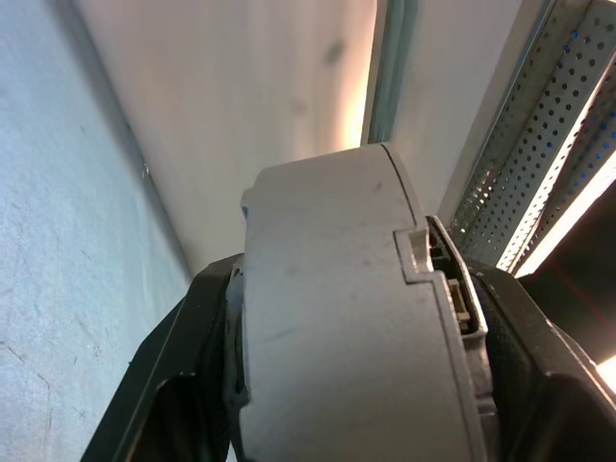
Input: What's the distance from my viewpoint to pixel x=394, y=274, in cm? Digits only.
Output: 6.4
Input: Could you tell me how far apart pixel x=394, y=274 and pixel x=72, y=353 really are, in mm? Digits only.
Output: 220
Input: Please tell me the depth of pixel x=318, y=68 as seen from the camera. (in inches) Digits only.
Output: 25.7
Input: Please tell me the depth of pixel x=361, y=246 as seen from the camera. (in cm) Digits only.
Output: 6.7
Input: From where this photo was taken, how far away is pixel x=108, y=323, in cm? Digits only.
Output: 28.0
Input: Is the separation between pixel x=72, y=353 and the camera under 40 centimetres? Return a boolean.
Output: true
